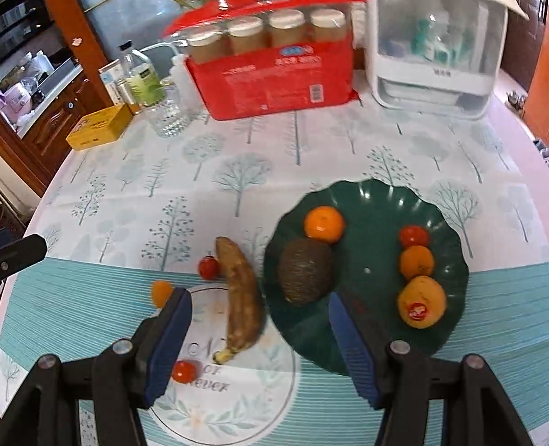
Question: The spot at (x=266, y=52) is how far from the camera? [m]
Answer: 0.378

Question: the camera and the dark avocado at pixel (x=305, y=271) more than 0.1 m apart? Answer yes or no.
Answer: yes

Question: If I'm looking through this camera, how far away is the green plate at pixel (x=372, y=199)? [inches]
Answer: 13.4

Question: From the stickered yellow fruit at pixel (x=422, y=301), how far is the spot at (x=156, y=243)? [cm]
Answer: 35.4

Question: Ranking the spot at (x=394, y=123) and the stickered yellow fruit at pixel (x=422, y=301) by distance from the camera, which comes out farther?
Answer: spot at (x=394, y=123)

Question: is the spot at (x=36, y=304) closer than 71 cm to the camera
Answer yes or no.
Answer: yes

